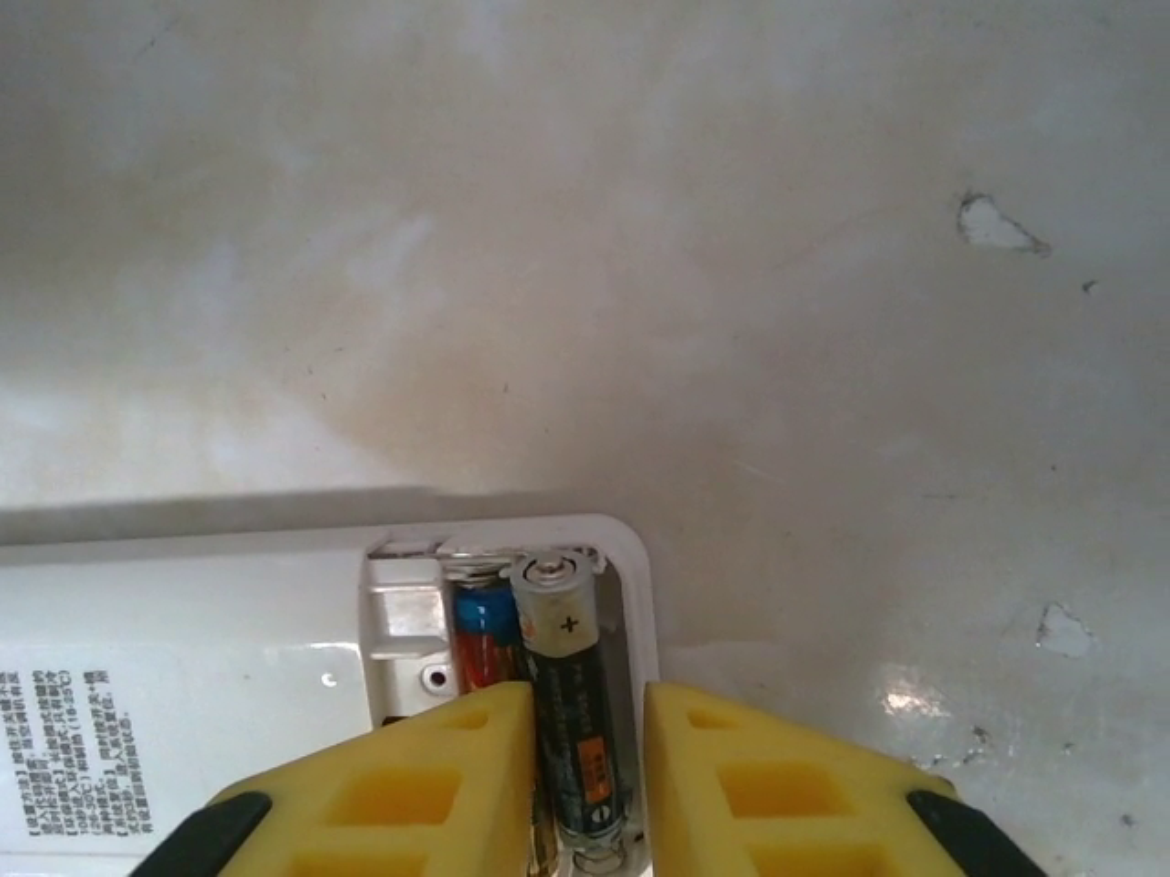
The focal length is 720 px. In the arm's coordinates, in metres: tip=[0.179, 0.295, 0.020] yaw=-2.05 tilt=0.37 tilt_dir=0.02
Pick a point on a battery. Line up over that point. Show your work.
Battery: at (554, 585)
Going straight down, the gripper lands at: (590, 717)
Offset right in the image ≈ -0.003 m
Offset up in the image ≈ 0.020 m
Image right, in the arm's axes = (cos(yaw), sin(yaw)) = (cos(-2.05), sin(-2.05)) = (-0.461, -0.887)
Image up, in the arm's axes = (-sin(yaw), cos(yaw)) = (0.887, -0.461)
Move = offset right × image right + offset up × image up = -0.003 × (-0.461, -0.887) + 0.020 × (0.887, -0.461) = (0.019, -0.007) m
Target = tip + move = (0.179, 0.295) + (0.019, -0.007) = (0.198, 0.288) m
Distance to move = √(0.019² + (-0.007)²) = 0.02025 m
Lined up to begin with (within 0.02 m)? 0.02025 ≥ 0.02, so no
